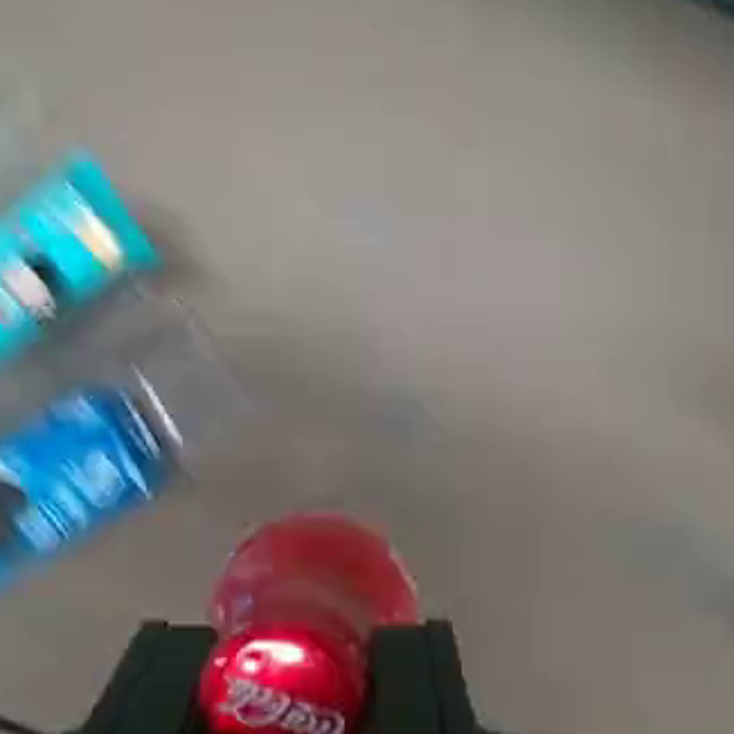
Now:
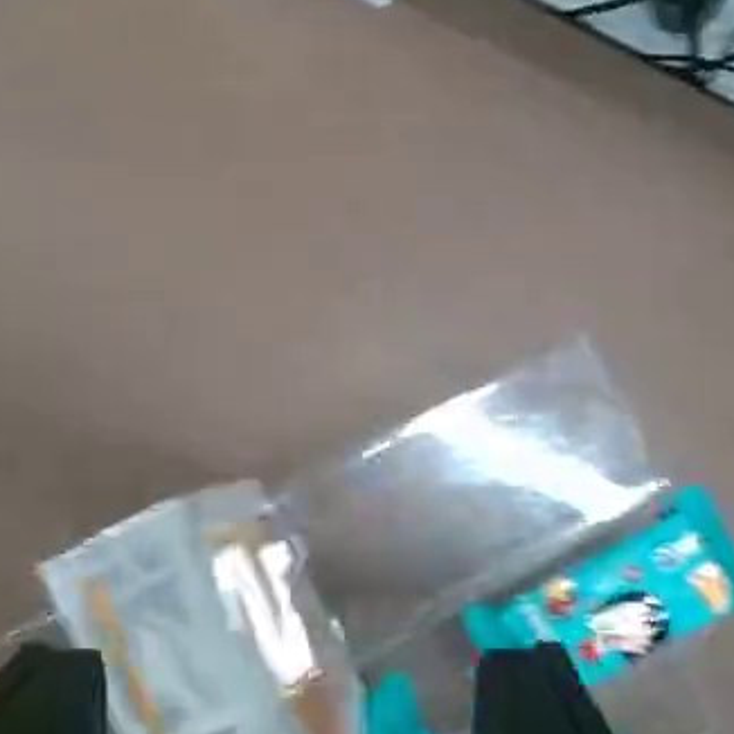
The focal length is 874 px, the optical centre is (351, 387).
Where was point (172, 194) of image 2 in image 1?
out of view
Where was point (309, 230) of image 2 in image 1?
out of view
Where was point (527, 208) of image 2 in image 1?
out of view
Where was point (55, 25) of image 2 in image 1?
out of view
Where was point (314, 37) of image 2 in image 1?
out of view
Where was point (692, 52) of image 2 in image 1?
out of view
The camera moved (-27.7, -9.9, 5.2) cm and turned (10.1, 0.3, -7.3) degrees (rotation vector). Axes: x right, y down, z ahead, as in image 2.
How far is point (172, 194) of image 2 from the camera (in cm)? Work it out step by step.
In image 1: out of view, so can't triangulate
Depth ≈ 51.8 cm
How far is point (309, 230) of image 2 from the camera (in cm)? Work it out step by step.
In image 1: out of view, so can't triangulate
Depth ≈ 51.6 cm
